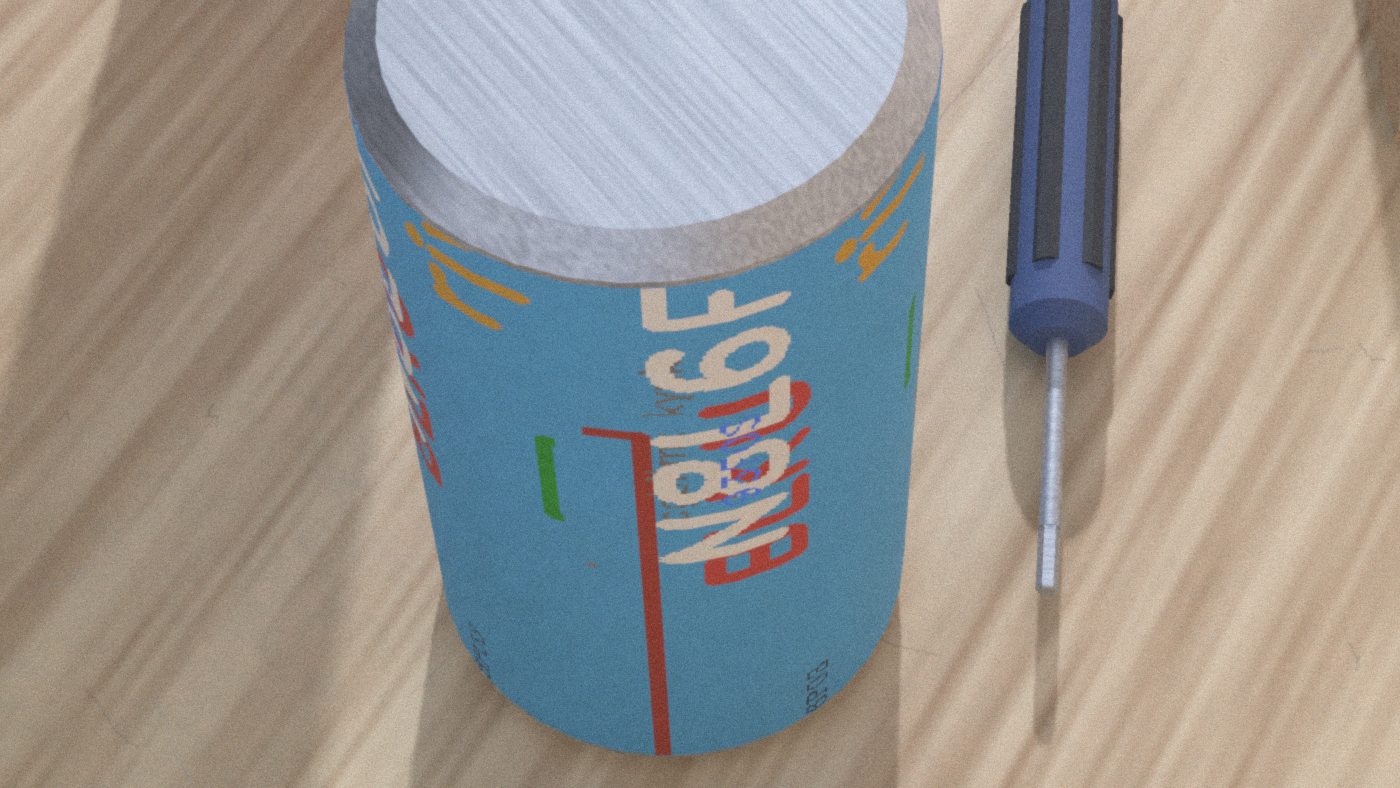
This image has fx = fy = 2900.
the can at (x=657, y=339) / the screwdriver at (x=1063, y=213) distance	5.4 inches.
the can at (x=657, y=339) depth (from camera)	12.2 inches.
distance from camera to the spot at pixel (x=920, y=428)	16.9 inches.
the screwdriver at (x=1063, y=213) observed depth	17.0 inches.
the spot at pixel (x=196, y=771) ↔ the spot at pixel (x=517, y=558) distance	2.8 inches.
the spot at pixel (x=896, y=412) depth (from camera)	14.0 inches.
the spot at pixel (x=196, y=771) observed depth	15.8 inches.
